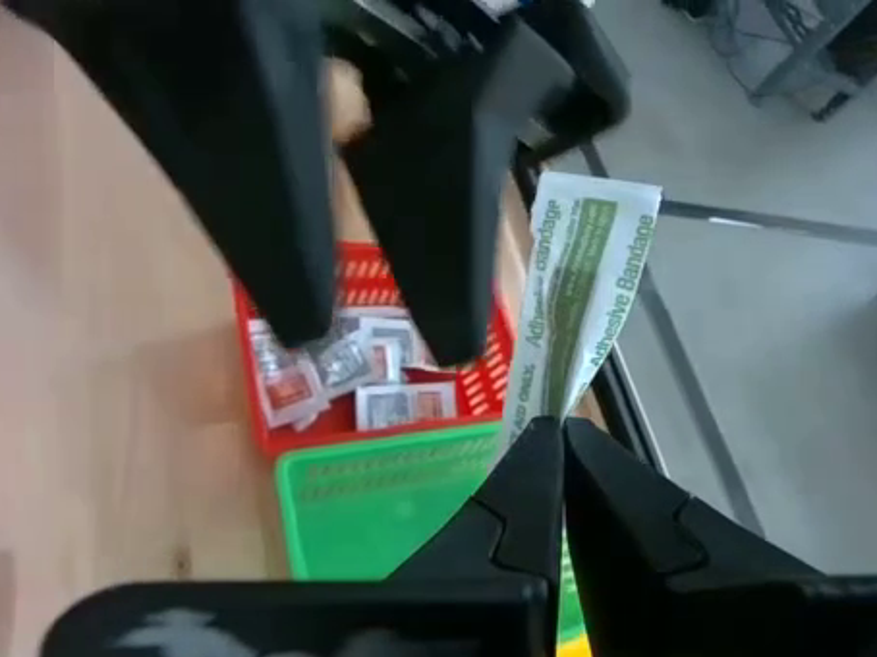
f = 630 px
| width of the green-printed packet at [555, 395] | 0.018 m |
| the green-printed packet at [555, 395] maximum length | 0.041 m |
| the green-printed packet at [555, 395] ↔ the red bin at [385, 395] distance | 0.268 m |
